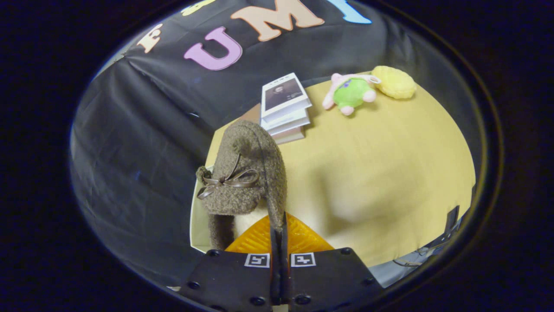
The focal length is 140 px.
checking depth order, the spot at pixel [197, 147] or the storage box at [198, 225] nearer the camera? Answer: The storage box at [198, 225]
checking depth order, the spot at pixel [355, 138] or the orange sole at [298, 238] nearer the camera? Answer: The orange sole at [298, 238]
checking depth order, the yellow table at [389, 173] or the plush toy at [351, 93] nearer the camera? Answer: The yellow table
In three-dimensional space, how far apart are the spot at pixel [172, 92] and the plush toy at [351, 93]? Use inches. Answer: About 42.1in
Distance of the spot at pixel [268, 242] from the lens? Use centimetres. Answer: About 9.1cm
